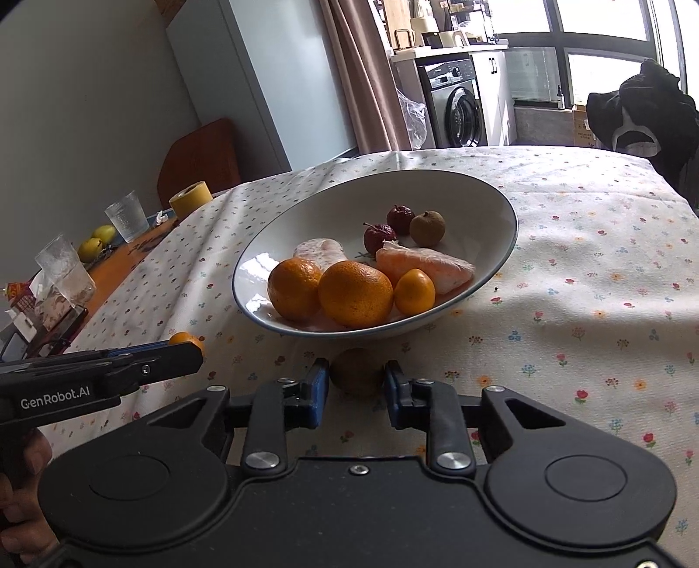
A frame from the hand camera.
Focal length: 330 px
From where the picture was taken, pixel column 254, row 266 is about 9.6 inches away.
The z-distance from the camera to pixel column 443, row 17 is 75.0 inches.
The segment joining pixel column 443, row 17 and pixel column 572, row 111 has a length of 51.1 inches.
